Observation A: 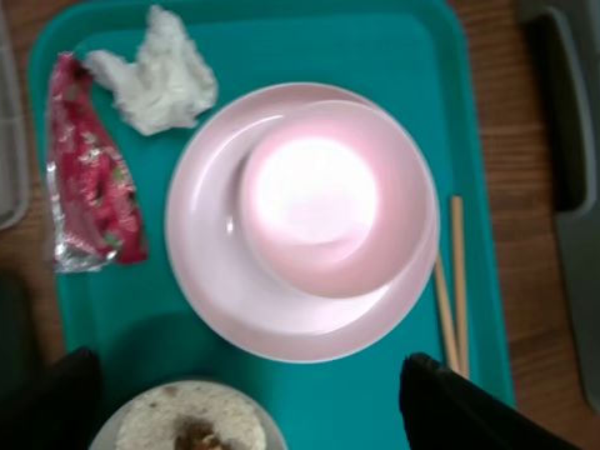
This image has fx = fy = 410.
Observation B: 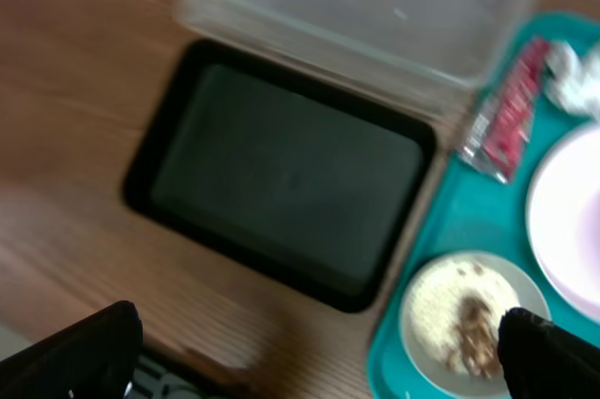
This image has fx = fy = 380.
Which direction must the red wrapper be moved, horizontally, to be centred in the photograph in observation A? right
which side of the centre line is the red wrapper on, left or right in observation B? right
